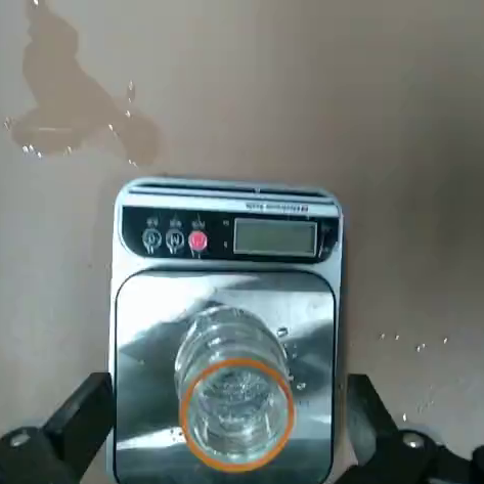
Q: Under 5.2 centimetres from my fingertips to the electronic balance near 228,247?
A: no
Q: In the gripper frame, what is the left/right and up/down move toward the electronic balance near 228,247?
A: left: 0.9 centimetres / up: 4.0 centimetres
